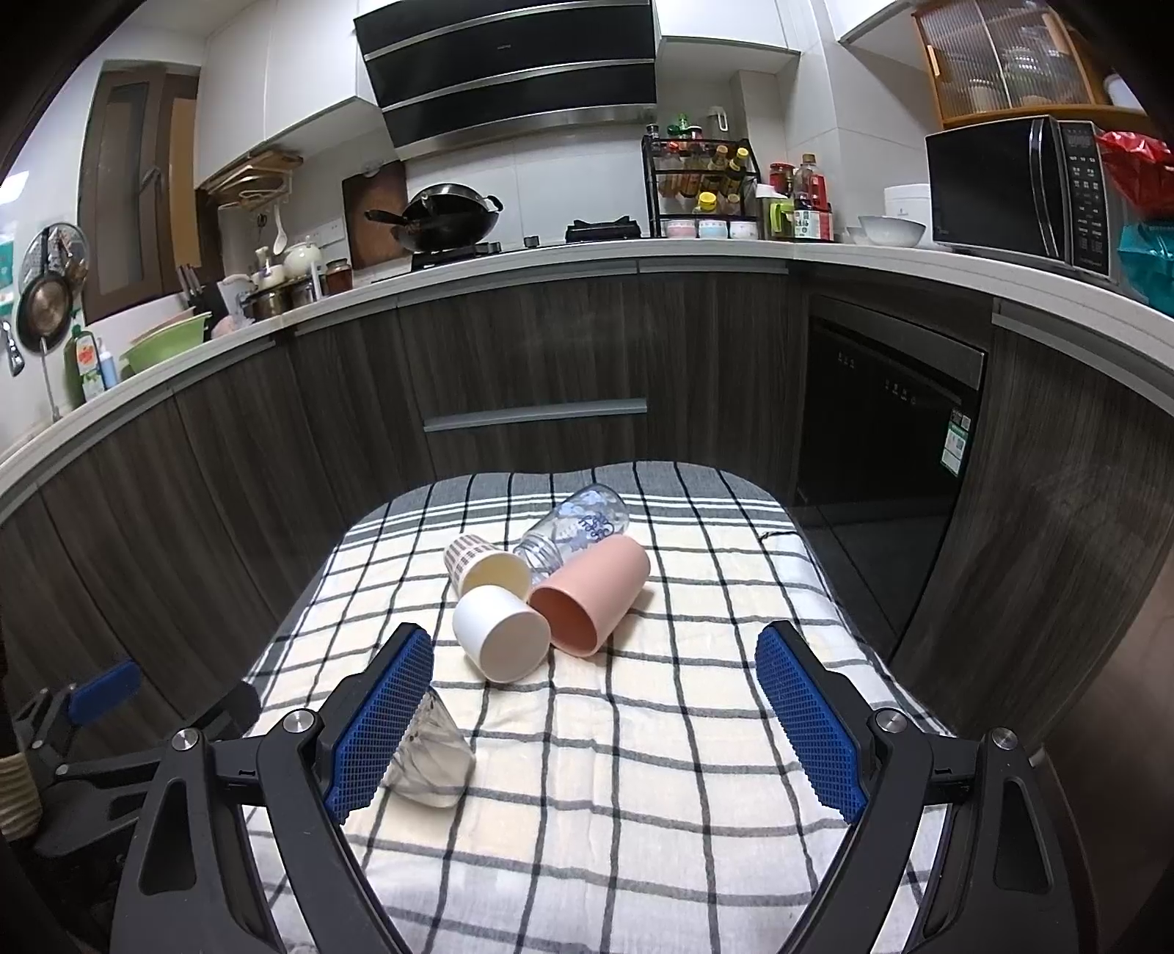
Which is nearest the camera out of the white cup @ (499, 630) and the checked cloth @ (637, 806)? The checked cloth
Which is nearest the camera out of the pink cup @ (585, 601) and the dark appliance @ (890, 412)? The pink cup
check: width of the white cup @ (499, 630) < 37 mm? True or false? False
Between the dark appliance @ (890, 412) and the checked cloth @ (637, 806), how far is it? Approx. 69.2 cm
